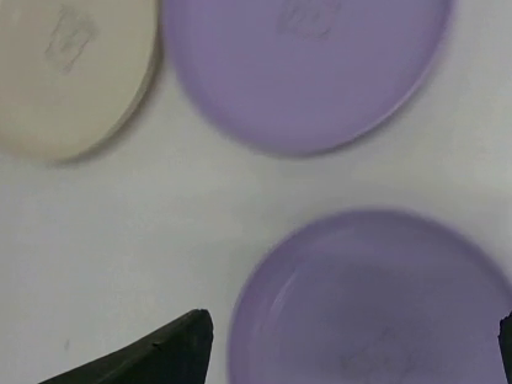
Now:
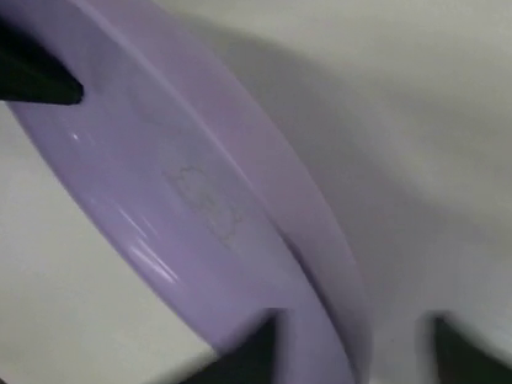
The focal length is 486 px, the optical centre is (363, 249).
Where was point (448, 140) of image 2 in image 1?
[345, 364]
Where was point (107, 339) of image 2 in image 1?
out of view
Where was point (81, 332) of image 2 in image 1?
out of view
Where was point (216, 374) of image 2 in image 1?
on the gripper
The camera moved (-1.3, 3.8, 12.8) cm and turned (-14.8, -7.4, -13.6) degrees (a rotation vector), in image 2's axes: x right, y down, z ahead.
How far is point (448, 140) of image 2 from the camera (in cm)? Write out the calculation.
In image 1: (345, 364)
Lens distortion: small
With the camera's turn undone = (345, 364) rotated by (14.8, 7.4, 13.6) degrees = (396, 238)
Parallax in y = 238 - 140 = 98 px
Pixels from centre = 238 - 249 = -11 px
Depth = (focal length * move down - pixels from centre * move ahead) / parallax = (486 * 3.8 - (-11) * 12.8) / 98 = (1846.8 - (-140.8)) / 98 = 1987.6 / 98 = 20.3 cm
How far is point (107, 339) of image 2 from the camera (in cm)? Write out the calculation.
In image 1: out of view, so can't triangulate
Estimated depth ~ 31.8 cm
